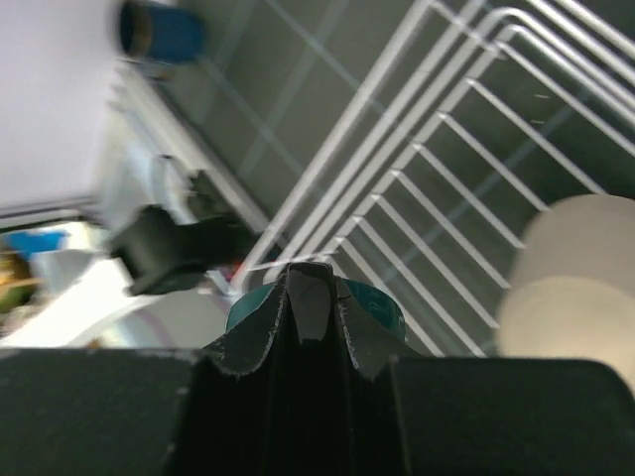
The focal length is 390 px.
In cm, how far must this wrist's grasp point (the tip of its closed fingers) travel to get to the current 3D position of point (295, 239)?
29.5

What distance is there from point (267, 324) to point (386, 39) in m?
0.308

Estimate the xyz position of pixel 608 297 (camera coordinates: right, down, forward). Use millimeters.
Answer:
(111, 23, 147)

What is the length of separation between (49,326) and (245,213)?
0.779 ft

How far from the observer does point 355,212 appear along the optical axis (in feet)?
1.272

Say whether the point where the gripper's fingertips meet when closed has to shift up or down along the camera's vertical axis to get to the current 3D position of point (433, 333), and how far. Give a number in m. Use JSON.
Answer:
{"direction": "down", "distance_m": 0.073}

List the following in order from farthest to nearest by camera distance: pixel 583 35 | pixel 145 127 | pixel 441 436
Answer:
pixel 145 127
pixel 583 35
pixel 441 436

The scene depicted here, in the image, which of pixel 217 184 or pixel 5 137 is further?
pixel 5 137

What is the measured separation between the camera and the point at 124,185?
637mm

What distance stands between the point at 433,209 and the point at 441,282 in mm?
67

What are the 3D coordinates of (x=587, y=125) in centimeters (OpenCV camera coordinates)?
(18.2, -7.6, 26.1)

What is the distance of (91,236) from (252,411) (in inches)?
32.71

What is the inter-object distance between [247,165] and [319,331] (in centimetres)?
38.3

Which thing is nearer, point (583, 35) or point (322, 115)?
point (583, 35)

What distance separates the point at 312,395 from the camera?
0.096m

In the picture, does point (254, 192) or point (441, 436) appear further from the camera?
point (254, 192)

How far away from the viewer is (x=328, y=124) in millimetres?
382

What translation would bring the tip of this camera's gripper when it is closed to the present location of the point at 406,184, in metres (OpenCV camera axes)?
(0.081, -0.065, 0.200)

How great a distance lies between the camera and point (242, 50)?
0.423 meters

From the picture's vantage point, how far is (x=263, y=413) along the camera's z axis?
62 mm

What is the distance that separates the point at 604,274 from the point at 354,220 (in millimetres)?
252

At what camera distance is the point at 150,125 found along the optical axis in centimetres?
55.2

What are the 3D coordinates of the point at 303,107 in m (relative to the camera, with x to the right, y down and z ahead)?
(-0.016, -0.132, 0.394)

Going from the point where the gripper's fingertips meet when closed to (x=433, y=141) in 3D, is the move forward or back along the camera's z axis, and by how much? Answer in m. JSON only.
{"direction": "forward", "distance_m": 0.176}

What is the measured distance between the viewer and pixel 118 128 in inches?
23.78

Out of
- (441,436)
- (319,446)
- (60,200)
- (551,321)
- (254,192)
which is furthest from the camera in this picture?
(60,200)

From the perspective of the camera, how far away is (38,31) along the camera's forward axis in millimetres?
462
